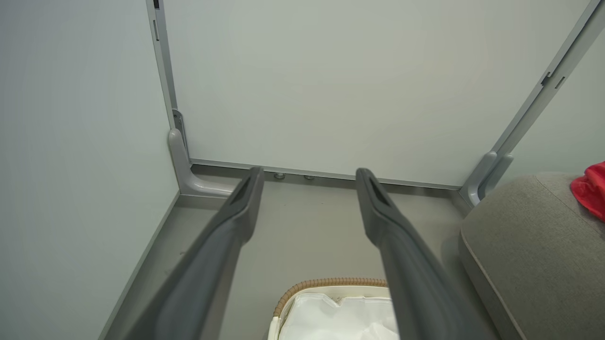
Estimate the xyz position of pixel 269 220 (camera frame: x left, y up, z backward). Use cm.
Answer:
(9.7, -17.1, -67.1)

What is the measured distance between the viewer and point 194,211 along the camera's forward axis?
25.62 inches

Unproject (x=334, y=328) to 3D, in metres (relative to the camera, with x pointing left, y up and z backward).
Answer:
(-0.059, -0.308, -0.414)

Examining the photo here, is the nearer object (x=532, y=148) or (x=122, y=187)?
(x=122, y=187)

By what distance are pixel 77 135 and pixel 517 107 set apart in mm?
985

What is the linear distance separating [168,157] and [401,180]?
0.711 meters

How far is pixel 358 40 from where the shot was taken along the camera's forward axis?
0.526 m

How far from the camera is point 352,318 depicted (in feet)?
1.397

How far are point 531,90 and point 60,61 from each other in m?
0.990

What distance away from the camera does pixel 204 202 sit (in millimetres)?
677

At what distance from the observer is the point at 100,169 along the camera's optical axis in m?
0.312

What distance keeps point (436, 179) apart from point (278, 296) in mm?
643

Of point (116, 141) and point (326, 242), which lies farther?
point (326, 242)

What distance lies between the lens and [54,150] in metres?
0.238

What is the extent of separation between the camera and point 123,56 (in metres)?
0.329

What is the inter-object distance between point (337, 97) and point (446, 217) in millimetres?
582

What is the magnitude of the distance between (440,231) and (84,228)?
875mm

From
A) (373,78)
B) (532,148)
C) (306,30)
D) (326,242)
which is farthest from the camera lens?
(532,148)

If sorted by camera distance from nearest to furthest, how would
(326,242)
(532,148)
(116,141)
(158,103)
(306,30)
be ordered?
(116,141) → (158,103) → (306,30) → (326,242) → (532,148)

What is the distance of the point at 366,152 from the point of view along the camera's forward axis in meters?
0.718

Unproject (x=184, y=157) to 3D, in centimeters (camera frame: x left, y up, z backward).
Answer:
(28.5, 1.1, -54.9)

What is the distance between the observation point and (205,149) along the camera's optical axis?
0.685m

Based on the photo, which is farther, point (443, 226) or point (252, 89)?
point (443, 226)
